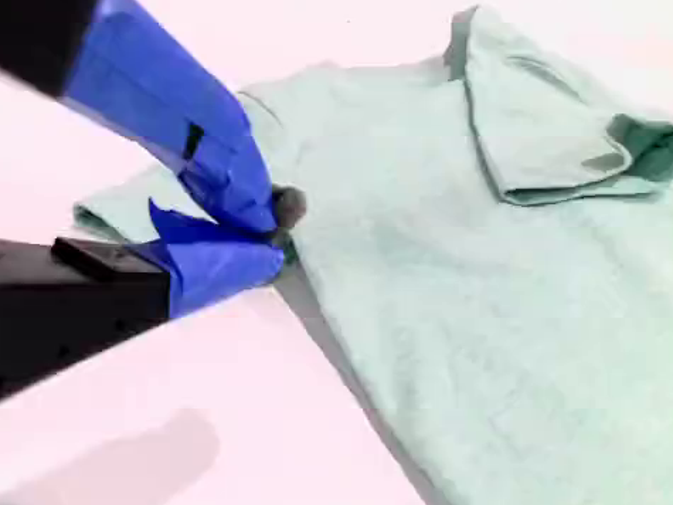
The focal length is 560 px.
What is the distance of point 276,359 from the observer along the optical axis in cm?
12.7

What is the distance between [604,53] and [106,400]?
0.887 feet

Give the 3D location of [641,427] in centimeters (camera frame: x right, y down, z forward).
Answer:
(6.2, 3.6, 11.5)

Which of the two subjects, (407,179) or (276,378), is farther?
(407,179)

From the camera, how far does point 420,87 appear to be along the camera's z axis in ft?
0.778

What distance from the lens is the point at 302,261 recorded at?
15.3 cm

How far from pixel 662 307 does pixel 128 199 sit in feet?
0.493

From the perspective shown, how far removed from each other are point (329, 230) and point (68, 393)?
0.266 ft

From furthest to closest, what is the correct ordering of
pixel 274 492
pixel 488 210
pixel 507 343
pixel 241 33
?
pixel 241 33
pixel 488 210
pixel 507 343
pixel 274 492

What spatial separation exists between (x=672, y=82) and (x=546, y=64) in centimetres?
6.4

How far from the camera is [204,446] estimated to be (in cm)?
10.9

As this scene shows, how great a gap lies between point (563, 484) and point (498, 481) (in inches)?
0.49

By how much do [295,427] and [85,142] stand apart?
14.4 cm

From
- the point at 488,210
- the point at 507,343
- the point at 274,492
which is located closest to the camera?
the point at 274,492

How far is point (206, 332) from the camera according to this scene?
132mm

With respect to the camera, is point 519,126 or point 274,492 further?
point 519,126

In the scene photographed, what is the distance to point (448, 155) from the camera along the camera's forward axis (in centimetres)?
19.3

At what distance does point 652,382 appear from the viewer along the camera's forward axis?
12.4 cm

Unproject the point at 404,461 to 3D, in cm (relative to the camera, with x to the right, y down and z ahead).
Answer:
(1.3, 4.1, 10.9)

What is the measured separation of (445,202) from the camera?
6.82 inches

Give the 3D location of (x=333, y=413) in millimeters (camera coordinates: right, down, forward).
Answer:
(-1, 34, 116)

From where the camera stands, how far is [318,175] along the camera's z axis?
18.6 centimetres
